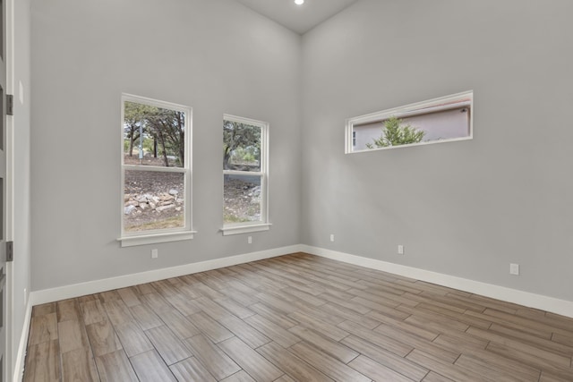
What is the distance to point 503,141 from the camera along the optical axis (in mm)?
3018

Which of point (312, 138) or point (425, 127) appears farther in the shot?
point (312, 138)

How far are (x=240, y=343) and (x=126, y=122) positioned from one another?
9.43 ft

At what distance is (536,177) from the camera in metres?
2.83

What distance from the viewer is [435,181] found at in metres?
3.54

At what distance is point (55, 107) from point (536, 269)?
16.9 ft

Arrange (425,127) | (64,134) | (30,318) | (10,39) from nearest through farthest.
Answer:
(10,39), (30,318), (64,134), (425,127)

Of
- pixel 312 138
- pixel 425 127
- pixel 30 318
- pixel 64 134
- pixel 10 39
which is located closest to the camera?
pixel 10 39

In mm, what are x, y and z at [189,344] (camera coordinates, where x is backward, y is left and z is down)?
(-2131, 728, 1155)

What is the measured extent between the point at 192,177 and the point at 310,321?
2470 millimetres

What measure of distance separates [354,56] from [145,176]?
139 inches

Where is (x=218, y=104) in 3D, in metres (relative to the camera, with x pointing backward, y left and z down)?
(-4.20, 1.00, -1.28)

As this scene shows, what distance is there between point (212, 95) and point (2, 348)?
3580 mm

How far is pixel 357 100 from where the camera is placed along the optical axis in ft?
14.5

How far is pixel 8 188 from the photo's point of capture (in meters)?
1.46

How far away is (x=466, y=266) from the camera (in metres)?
3.29

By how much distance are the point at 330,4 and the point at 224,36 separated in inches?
69.5

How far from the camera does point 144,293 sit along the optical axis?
3154 mm

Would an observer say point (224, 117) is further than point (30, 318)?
Yes

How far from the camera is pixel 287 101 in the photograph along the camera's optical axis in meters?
5.12

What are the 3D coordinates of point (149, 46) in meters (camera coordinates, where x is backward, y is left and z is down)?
(-3.53, 1.71, -1.80)

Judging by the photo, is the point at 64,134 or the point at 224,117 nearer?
the point at 64,134

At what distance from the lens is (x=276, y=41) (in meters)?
4.96
